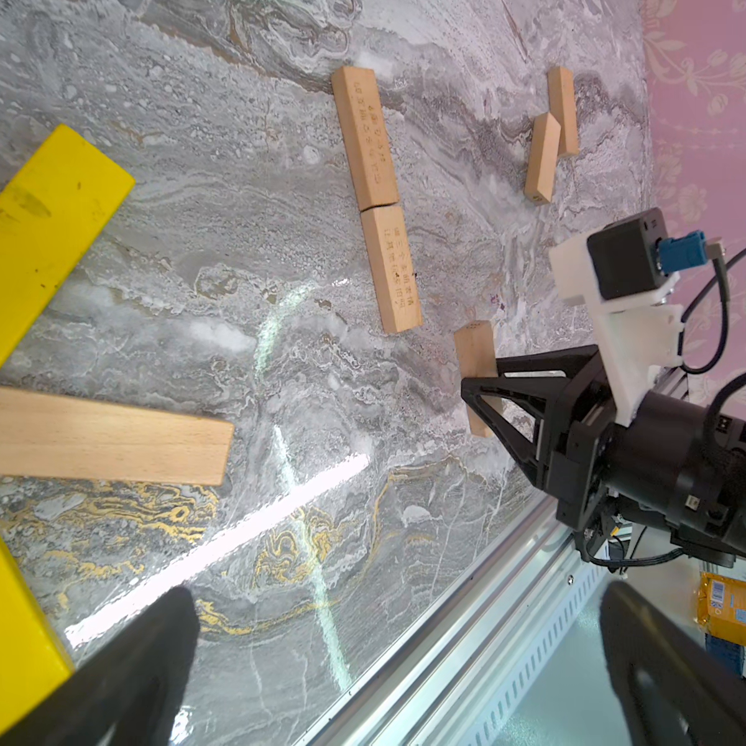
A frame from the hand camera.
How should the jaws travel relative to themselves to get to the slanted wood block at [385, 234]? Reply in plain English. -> For the tool tip to get to the slanted wood block at [385, 234], move it 1 centimeter left, 4 centimeters up and 21 centimeters forward.
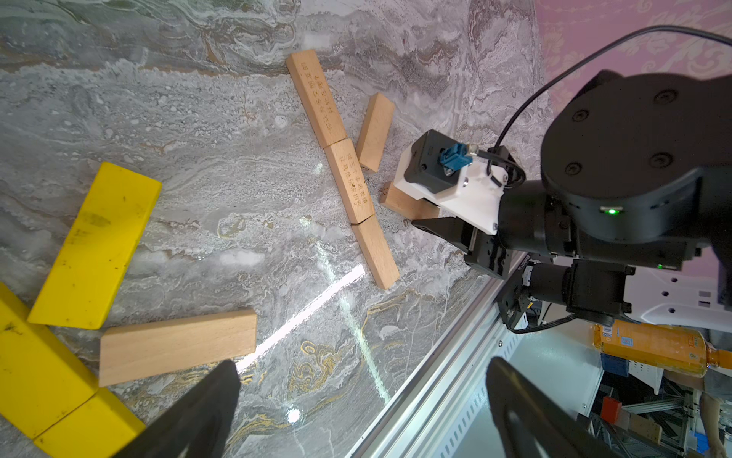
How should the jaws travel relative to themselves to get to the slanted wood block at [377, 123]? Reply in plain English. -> For the tool tip to get to the slanted wood block at [377, 123], move it 2 centimeters right, 6 centimeters up and 22 centimeters forward.
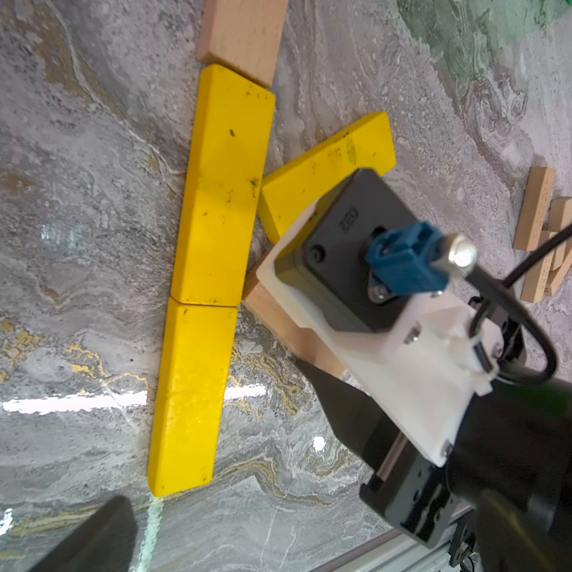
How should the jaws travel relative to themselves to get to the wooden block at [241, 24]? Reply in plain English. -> For the tool tip to get to the wooden block at [241, 24], move it 2 centimeters left, 12 centimeters up and 11 centimeters forward.
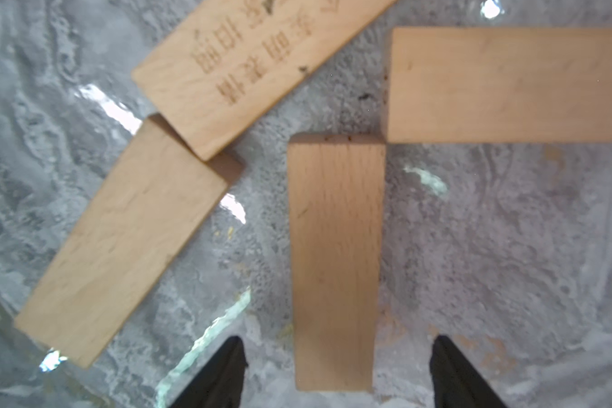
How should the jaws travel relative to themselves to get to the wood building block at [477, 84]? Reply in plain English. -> For the tool tip to get to the wood building block at [477, 84], move it 3 centimeters right, 7 centimeters up and 1 centimeter forward.
